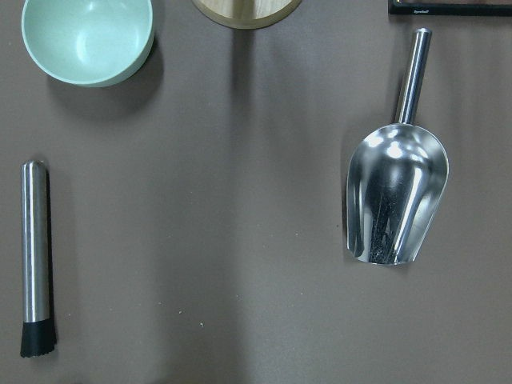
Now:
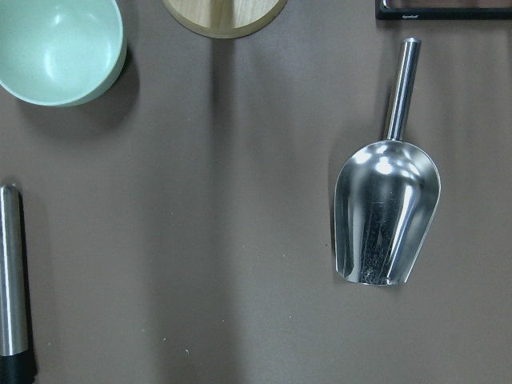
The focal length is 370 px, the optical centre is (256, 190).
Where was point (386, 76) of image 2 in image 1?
[397, 67]
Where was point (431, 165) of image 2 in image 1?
[440, 148]
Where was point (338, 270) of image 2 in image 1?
[349, 250]
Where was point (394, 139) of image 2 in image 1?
[405, 123]
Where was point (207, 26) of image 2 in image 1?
[229, 16]
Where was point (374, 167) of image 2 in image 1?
[385, 152]
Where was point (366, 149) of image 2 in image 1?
[378, 132]
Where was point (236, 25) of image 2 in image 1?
[256, 16]
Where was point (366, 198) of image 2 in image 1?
[376, 182]
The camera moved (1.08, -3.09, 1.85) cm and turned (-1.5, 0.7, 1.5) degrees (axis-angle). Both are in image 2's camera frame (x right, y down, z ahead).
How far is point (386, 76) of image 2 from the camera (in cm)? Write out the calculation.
Same point in image 1: (397, 67)
Lens distortion: small
Without the rotation = (397, 67) rotated by (1.5, -0.7, -1.5) degrees = (390, 53)
Disparity in y = 53 - 76 = -23 px
Pixels from centre = 53 - 190 = -137 px
Depth = (focal length * move down - pixels from centre * move ahead) / disparity = (370 * (-3.09) - (-137) * 1.85) / (-23) = (-1143.3 - (-253.45)) / (-23) = -889.85 / (-23) = 38.7 cm
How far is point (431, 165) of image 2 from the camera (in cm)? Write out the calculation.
Same point in image 1: (440, 148)
Lens distortion: small
Without the rotation = (440, 148) rotated by (1.5, -0.7, -1.5) degrees = (434, 134)
Disparity in y = 134 - 165 = -31 px
Pixels from centre = 134 - 190 = -56 px
Depth = (focal length * move down - pixels from centre * move ahead) / disparity = (370 * (-3.09) - (-56) * 1.85) / (-31) = (-1143.3 - (-103.6)) / (-31) = -1039.7 / (-31) = 33.5 cm
